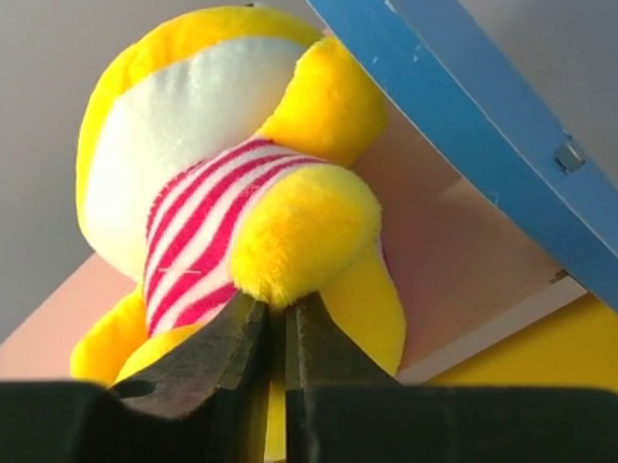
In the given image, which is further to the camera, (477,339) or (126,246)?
(126,246)

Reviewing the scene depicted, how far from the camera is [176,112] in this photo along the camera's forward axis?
0.622ft

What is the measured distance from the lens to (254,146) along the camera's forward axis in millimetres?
173

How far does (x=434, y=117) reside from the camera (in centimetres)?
11.2

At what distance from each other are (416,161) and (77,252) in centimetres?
40.5

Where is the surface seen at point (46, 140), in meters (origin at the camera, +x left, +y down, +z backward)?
(0.200, -0.069, -0.435)

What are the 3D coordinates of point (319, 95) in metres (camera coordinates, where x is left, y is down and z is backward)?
(-0.003, -0.040, -0.167)

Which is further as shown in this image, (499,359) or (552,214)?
(499,359)

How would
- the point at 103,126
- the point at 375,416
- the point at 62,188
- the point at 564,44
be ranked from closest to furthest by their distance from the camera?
1. the point at 375,416
2. the point at 103,126
3. the point at 564,44
4. the point at 62,188

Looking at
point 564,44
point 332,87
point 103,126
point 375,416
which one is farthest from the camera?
point 564,44

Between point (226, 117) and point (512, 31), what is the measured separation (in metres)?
0.292

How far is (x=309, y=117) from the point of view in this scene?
0.557 feet

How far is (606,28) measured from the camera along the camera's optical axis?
401mm

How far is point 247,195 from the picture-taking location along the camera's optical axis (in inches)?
6.05

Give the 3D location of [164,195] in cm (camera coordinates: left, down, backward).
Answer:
(4.7, -1.2, -18.7)

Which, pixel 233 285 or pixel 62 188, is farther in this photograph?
pixel 62 188

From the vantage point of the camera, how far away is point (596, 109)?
456mm

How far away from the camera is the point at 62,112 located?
419mm

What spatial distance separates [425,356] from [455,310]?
0.64 inches

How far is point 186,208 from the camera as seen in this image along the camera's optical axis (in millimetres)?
168

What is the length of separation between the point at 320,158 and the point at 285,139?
12 mm

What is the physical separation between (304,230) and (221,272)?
29 mm

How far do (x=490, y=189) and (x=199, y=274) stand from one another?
76 millimetres
